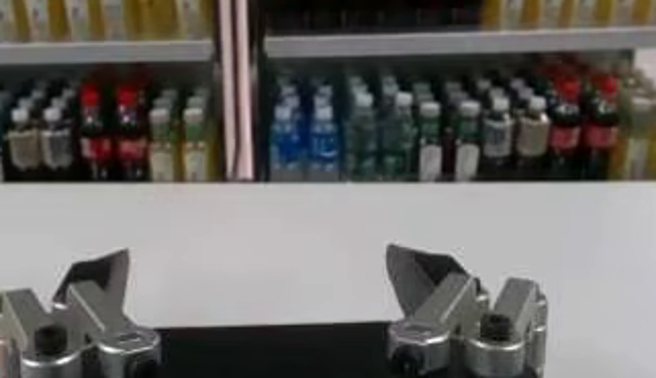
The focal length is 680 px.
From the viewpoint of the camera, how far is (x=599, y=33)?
1.33 meters

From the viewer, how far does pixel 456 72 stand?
160.0 centimetres

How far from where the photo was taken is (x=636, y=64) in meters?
1.73

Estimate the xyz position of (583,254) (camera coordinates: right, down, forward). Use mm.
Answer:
(166, 42, 459)

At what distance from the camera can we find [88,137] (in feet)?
4.46

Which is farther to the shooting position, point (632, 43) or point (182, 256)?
point (632, 43)

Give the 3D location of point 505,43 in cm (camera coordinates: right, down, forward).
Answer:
(34.0, -28.1, 132.9)

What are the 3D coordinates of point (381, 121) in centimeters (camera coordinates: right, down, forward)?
(10.5, -13.9, 139.8)

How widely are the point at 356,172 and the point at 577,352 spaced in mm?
1062

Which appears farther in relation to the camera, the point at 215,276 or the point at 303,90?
the point at 303,90

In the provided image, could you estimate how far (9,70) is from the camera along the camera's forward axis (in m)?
1.54

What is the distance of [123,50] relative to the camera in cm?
127.9

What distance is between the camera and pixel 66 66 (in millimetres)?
1542

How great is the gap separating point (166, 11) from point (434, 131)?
587 mm

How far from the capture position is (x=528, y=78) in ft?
5.05

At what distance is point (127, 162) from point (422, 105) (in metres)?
0.62

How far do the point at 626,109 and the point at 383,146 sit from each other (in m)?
0.49

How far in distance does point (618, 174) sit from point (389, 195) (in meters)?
1.08

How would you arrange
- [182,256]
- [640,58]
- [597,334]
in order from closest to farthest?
[597,334], [182,256], [640,58]

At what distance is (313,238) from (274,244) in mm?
27

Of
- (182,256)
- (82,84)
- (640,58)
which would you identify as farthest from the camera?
(640,58)

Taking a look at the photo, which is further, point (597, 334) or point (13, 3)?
point (13, 3)

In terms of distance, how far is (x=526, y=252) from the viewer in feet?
1.51
